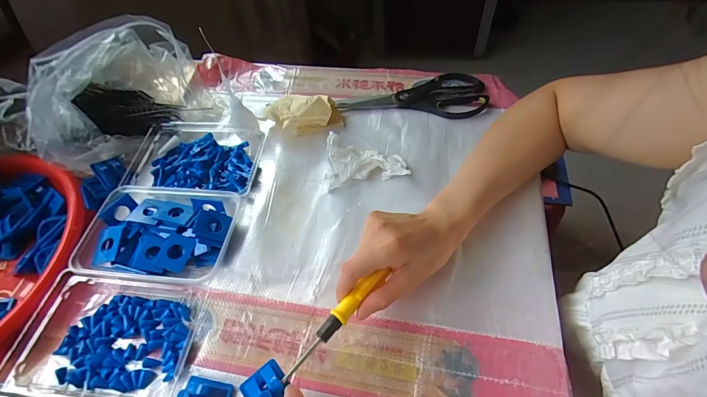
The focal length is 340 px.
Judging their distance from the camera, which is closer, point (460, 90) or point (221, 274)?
point (221, 274)

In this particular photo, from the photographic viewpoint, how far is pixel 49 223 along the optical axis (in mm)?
410

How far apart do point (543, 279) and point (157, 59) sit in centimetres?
61.5

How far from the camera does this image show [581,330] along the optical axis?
34.4 cm

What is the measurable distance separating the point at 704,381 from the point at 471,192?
0.217 m

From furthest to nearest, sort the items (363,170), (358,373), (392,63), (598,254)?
(392,63) → (598,254) → (363,170) → (358,373)

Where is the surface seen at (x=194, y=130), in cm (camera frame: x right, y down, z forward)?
(-22.6, -9.7, 48.6)

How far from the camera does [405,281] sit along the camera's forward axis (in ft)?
1.037

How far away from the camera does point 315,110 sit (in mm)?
467

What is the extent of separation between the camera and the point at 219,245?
0.389 meters

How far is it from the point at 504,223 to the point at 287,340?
26.5 centimetres

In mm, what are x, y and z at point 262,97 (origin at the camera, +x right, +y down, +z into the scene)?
(-149, -166, 562)

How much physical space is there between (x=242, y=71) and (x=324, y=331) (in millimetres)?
489

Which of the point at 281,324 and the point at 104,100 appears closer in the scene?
the point at 281,324

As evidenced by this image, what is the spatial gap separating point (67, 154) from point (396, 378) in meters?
0.504

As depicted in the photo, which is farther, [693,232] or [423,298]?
[423,298]

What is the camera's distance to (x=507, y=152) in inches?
15.64

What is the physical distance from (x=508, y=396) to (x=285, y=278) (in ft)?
0.786

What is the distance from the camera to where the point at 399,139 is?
482 millimetres

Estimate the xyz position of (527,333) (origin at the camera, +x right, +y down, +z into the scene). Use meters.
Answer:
(0.166, 0.129, 0.324)

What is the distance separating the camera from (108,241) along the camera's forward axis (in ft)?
1.282

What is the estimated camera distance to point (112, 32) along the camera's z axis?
19.35 inches

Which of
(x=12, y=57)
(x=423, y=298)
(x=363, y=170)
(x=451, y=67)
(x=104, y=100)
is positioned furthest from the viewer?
(x=451, y=67)
